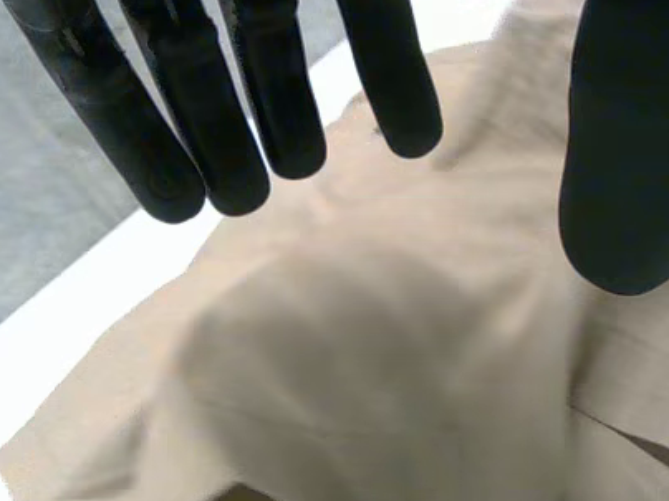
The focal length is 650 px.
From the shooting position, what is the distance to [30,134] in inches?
27.16

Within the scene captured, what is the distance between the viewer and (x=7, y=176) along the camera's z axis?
68.4 cm

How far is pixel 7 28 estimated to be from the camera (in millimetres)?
665

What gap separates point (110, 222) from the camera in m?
0.75

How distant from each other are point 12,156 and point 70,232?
0.10m

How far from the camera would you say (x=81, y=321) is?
589 millimetres

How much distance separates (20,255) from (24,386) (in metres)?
0.21

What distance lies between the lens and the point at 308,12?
80.7 cm

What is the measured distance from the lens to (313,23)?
812 mm

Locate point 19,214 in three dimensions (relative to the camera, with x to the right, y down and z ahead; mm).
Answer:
(-334, -39, 696)

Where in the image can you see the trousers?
(386, 384)

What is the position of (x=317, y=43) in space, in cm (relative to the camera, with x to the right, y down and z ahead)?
(-2.2, -26.1, 82.3)

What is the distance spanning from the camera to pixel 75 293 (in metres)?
0.66
